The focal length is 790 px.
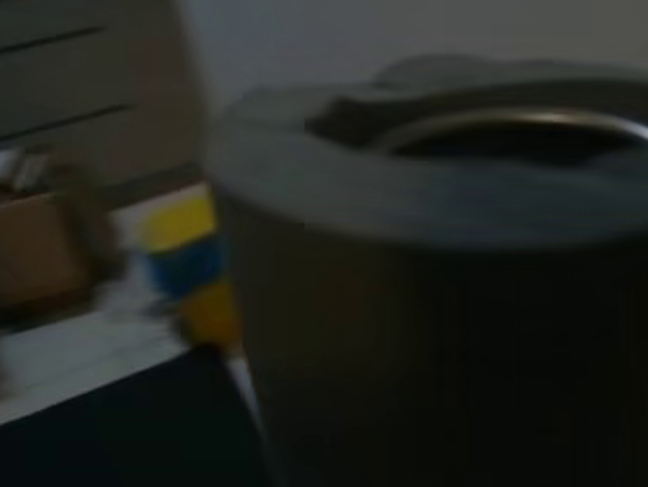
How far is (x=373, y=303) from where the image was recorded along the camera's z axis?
71mm

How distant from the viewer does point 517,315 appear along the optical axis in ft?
0.226

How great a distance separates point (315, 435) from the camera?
0.230ft

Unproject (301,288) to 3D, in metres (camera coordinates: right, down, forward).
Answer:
(-0.002, 0.004, 0.076)

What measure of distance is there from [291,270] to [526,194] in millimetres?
24

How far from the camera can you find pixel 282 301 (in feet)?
0.258

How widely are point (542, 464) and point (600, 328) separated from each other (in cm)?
1.4

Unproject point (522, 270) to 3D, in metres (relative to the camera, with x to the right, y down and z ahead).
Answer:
(0.018, 0.002, 0.068)

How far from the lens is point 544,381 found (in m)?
0.072

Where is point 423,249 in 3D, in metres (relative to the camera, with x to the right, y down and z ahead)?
(0.008, 0.000, 0.061)

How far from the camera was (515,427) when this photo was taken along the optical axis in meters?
0.069

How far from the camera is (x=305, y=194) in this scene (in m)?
0.078

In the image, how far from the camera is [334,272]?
73 millimetres

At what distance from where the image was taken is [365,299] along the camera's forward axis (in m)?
0.071

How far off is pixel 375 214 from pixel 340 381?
1.6 centimetres

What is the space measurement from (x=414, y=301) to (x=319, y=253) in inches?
0.47
